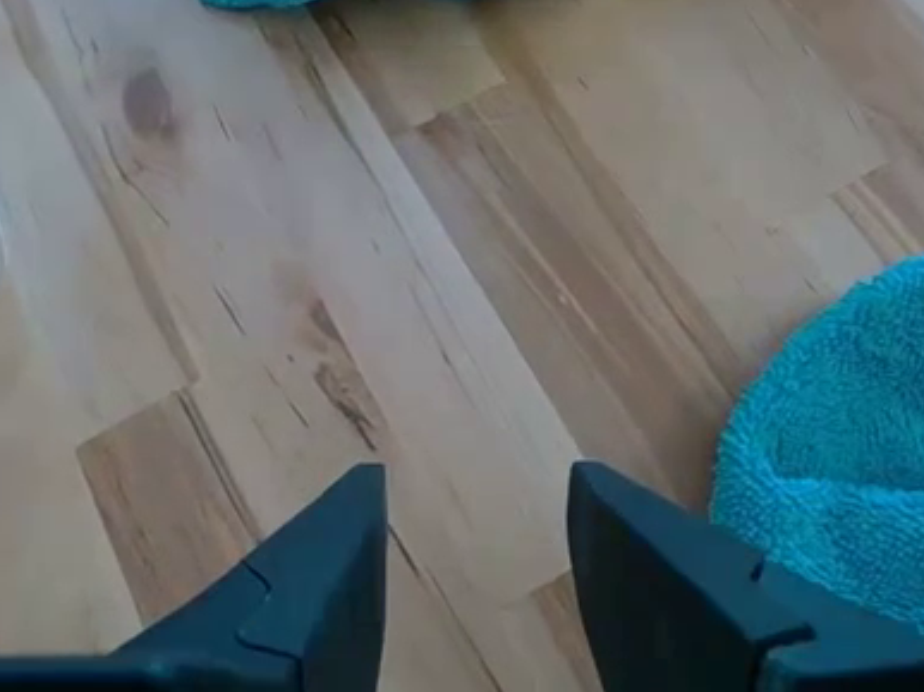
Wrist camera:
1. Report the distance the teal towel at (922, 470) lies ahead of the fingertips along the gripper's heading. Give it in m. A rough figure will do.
0.08
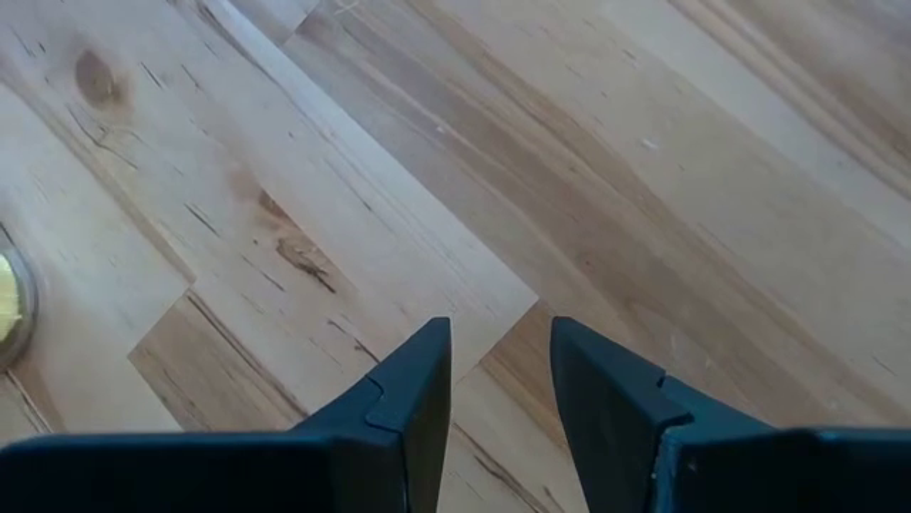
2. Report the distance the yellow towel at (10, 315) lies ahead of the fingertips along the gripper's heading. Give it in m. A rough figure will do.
0.08
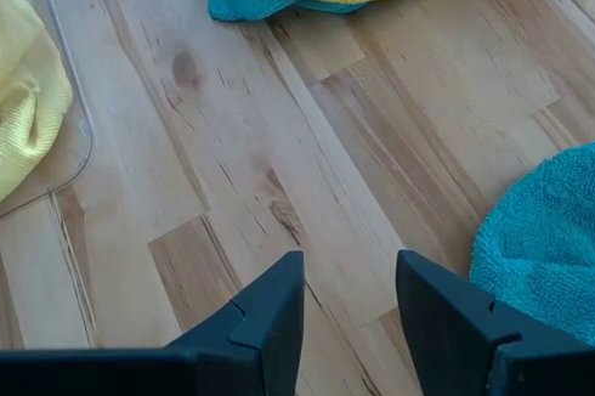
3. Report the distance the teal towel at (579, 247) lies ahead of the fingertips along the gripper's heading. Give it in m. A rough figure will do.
0.09
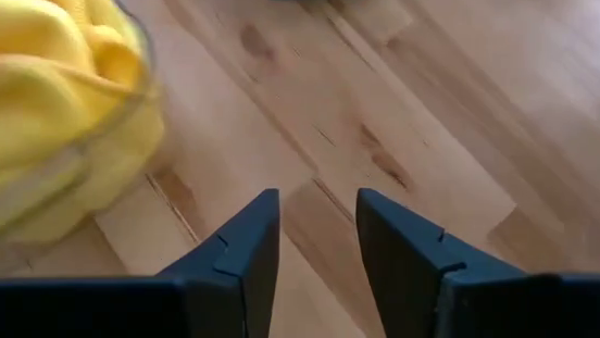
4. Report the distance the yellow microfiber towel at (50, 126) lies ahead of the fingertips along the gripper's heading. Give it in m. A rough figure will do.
0.04
